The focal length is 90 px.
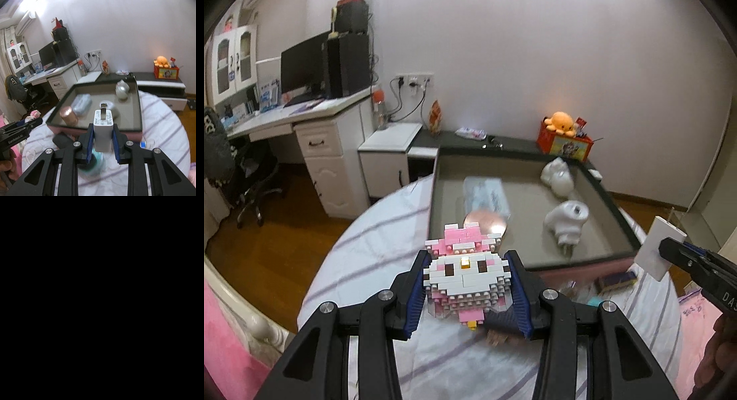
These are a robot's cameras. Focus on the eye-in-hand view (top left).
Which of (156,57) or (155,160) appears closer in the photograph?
(155,160)

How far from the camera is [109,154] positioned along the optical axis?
19.0 cm

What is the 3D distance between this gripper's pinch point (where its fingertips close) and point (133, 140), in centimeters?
11.2

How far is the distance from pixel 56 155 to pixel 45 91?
212.7 centimetres

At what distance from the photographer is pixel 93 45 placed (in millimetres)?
1216

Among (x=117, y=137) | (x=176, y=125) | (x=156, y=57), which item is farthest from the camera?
(x=156, y=57)

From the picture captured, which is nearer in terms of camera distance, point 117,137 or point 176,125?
point 117,137

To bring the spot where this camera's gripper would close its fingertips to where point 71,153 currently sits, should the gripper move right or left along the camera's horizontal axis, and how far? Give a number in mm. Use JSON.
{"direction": "left", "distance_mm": 28}

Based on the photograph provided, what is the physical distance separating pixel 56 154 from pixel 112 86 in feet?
1.13

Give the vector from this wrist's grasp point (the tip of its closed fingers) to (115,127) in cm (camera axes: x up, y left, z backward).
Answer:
(0.8, -1.4, 2.1)

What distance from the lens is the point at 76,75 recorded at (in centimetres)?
133.6

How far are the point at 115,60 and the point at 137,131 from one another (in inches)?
49.56

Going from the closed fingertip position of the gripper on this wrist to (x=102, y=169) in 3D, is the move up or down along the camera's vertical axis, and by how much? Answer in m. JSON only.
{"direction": "down", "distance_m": 0.114}

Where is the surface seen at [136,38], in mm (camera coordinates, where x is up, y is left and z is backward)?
(784, -485, -950)

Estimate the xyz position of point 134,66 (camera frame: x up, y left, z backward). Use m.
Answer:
(0.453, -0.515, -1.203)

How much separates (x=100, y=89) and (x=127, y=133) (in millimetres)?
255

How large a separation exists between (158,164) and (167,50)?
4.539 ft

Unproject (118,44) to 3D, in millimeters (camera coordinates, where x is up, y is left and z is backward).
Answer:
(734, -271, -1089)

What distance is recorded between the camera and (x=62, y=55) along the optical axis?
1.10 meters

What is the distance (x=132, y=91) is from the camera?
1.150 ft

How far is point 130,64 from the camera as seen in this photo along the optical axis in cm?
120.8

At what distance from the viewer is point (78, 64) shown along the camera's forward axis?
4.403 ft

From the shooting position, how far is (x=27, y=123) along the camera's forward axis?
0.15 metres

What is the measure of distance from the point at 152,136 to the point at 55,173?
225mm

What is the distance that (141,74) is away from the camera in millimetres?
1129

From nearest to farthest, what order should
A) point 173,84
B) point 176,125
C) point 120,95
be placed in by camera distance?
point 176,125 < point 120,95 < point 173,84
